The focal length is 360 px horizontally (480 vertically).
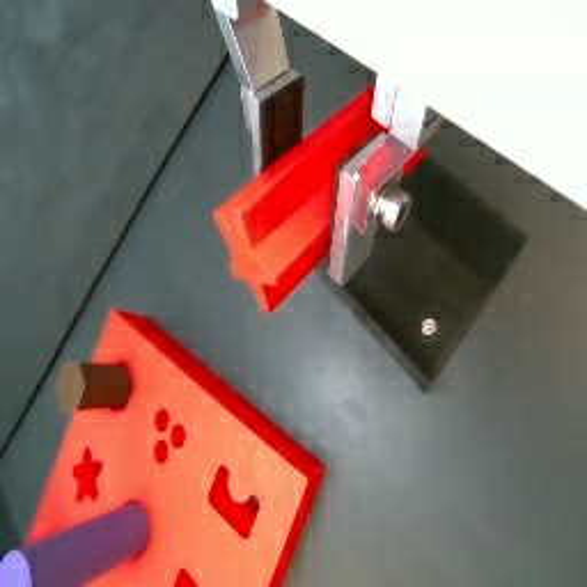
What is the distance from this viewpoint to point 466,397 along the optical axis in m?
0.276

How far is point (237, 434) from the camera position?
0.287 metres

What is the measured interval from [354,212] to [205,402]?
0.221 m

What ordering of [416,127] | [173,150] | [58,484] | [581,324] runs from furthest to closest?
[173,150] > [58,484] > [581,324] > [416,127]

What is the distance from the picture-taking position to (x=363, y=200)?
0.381 feet

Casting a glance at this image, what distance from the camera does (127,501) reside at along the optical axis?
12.50 inches

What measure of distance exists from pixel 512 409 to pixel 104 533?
0.314 meters

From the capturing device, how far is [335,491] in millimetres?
302

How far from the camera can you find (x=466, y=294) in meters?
0.278

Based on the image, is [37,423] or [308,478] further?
[37,423]

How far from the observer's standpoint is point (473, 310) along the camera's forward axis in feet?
0.903

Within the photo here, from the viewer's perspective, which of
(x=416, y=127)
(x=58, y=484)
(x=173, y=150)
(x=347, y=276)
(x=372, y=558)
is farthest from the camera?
(x=173, y=150)

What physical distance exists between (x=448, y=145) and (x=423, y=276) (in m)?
0.089

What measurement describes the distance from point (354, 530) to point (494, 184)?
24.0 centimetres

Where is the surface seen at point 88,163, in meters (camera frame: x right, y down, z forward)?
(-0.216, -0.108, 0.388)

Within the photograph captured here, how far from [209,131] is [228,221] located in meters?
0.294

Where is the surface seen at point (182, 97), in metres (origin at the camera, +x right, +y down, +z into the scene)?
(-0.115, -0.165, 0.395)

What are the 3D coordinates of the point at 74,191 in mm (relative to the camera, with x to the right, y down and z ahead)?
(-233, -86, 392)

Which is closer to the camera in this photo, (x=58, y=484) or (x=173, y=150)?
(x=58, y=484)

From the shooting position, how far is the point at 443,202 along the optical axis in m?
0.274

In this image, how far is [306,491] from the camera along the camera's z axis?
0.888 ft

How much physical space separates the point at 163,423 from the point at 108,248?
188 millimetres

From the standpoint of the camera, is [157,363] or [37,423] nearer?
[157,363]
